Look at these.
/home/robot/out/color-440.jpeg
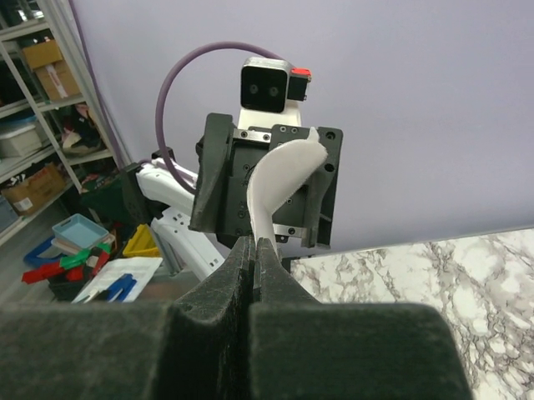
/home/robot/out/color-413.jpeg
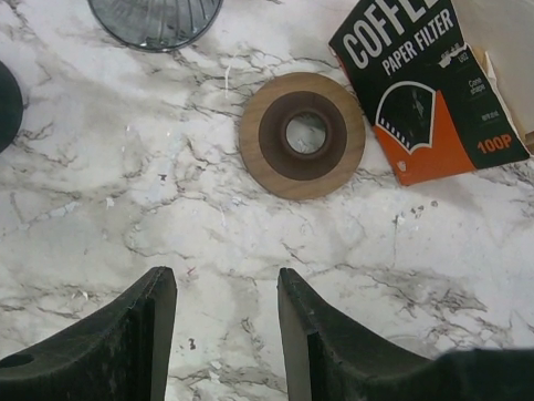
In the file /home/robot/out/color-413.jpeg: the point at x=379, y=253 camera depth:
36 cm
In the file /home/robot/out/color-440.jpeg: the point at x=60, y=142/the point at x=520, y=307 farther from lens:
the point at x=60, y=142
